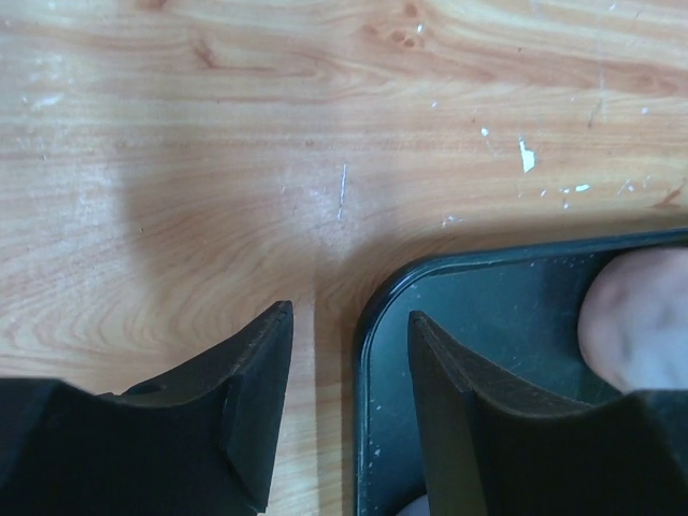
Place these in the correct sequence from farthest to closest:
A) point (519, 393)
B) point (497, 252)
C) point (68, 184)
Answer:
1. point (497, 252)
2. point (68, 184)
3. point (519, 393)

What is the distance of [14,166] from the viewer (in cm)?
12.2

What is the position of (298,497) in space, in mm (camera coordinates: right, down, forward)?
(-24, 108, 191)

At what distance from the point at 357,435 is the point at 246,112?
0.140m

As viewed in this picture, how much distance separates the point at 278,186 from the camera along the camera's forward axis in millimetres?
154

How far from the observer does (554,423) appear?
0.141 feet

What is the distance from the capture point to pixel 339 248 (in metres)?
0.169

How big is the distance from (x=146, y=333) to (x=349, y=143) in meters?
0.102

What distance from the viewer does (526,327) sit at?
0.221 m

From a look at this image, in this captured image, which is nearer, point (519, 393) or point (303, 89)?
point (519, 393)

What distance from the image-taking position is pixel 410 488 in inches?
8.50

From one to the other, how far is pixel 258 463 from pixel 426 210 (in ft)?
0.395

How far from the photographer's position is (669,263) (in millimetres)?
203

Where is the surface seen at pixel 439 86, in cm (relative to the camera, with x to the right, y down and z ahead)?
(3.6, -7.1, 16.8)

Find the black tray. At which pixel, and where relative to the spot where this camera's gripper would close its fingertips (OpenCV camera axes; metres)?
(505, 312), offset (0.079, 0.007, 0.062)

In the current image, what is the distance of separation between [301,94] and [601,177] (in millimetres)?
164

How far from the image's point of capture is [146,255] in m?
0.142

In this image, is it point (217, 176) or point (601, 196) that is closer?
point (217, 176)
